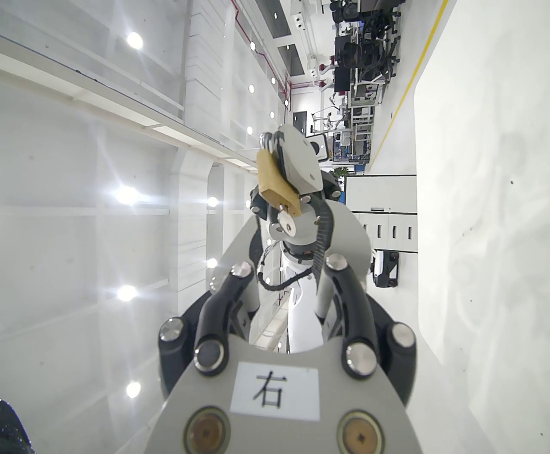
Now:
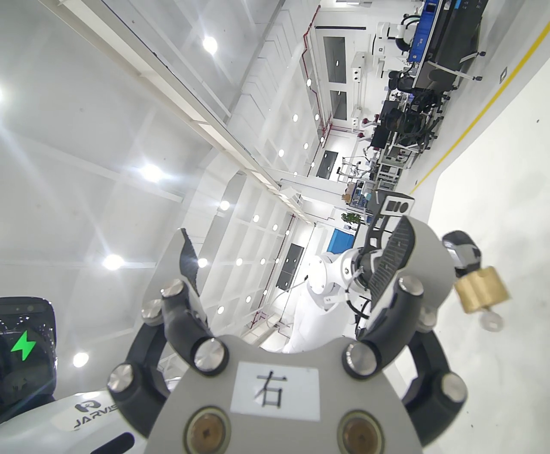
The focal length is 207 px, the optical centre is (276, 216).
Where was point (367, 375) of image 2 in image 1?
on the gripper
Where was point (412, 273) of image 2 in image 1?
moved
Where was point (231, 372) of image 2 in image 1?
on the gripper
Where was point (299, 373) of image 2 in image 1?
on the gripper
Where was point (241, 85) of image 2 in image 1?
[179, 70]
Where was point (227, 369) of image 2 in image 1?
on the gripper
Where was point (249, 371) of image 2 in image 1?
on the gripper
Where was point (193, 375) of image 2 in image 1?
on the gripper
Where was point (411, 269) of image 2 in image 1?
moved
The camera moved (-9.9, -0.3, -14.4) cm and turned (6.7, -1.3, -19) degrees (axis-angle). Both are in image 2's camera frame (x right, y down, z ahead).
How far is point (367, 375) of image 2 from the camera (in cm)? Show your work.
Same point in image 1: it moves with the camera, so can't triangulate
Depth by eye ≈ 6.0 cm
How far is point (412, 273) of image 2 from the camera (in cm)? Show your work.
Same point in image 1: it moved, so can't triangulate
Depth by eye ≈ 8.6 cm
